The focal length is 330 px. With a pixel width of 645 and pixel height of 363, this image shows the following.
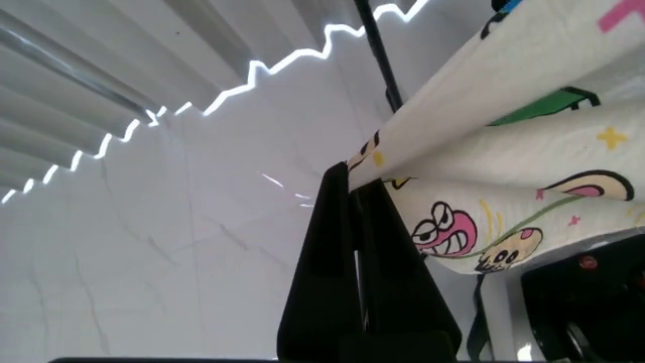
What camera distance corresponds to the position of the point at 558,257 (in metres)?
0.69

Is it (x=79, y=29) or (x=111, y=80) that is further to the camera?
(x=111, y=80)

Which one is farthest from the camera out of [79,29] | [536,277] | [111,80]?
[111,80]

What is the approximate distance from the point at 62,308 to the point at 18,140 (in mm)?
775

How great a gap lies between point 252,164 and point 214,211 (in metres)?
0.25

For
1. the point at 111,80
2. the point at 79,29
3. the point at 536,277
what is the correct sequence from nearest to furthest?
1. the point at 536,277
2. the point at 79,29
3. the point at 111,80

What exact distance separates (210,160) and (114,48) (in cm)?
53.0

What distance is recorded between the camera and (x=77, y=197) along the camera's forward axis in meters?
1.61

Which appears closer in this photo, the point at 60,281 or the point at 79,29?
the point at 79,29

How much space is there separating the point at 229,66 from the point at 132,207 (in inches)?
30.74

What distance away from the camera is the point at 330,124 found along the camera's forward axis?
4.178 feet

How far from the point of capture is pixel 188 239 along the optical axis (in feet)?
4.36

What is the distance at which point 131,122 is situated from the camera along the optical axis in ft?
5.11

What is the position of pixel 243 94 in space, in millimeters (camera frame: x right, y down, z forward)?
(-336, -390, 1438)

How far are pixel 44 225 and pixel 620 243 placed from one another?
7.261 feet

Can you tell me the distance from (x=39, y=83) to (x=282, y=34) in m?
0.94

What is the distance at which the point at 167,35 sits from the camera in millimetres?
1133

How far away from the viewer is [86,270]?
1.44 m

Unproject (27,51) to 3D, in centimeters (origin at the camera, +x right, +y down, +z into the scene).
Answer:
(-99.2, -44.4, 109.7)

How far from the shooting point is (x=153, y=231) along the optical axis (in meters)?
1.40

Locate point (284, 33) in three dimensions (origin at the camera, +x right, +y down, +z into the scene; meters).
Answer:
(-0.136, -0.585, 1.275)

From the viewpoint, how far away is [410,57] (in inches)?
47.79
